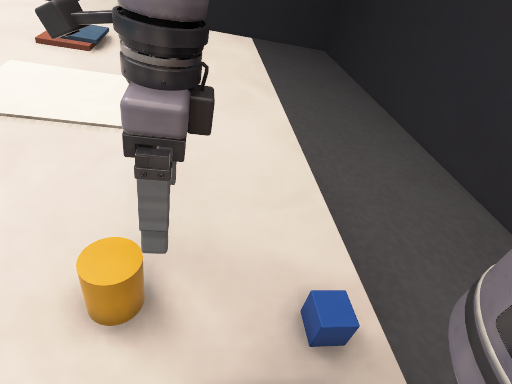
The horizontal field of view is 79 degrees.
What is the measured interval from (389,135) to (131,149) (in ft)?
9.961

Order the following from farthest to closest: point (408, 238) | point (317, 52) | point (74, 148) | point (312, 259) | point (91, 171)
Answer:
1. point (317, 52)
2. point (408, 238)
3. point (74, 148)
4. point (91, 171)
5. point (312, 259)

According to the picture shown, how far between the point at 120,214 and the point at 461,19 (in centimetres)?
312.1

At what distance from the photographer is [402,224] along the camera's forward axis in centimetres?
188.0

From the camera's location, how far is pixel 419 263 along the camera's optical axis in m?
1.643

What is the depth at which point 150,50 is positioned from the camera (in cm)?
21.9

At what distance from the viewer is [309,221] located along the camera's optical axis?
577mm

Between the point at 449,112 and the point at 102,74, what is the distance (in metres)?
2.672

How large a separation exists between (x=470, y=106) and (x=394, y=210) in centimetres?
116.5

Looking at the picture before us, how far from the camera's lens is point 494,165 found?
7.118ft

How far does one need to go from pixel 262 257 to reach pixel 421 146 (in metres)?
2.860

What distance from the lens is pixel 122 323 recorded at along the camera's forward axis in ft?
1.206

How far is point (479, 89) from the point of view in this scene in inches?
91.53

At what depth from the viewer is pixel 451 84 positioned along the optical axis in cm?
258.1

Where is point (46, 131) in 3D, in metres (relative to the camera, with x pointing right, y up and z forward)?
(-0.428, 0.124, 0.637)

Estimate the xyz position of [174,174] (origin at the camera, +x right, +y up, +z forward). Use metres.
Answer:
(-0.101, 0.022, 0.387)

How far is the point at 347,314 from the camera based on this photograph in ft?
1.242

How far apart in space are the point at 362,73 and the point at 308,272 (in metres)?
4.050

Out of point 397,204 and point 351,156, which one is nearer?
point 397,204

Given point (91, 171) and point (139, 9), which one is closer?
point (139, 9)

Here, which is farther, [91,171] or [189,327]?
[91,171]

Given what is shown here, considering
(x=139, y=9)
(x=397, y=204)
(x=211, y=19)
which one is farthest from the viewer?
(x=211, y=19)

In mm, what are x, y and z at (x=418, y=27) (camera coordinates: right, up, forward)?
(1574, 1593, 3016)
